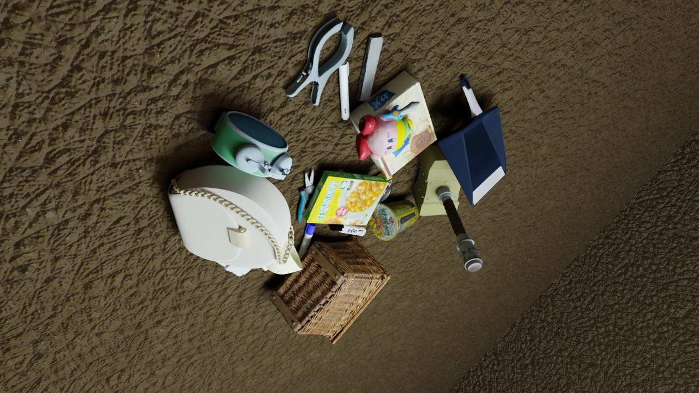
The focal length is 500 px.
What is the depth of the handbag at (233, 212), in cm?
92.3
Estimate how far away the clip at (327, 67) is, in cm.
89.2
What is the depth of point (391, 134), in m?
0.960
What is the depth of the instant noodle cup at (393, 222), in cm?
131.4
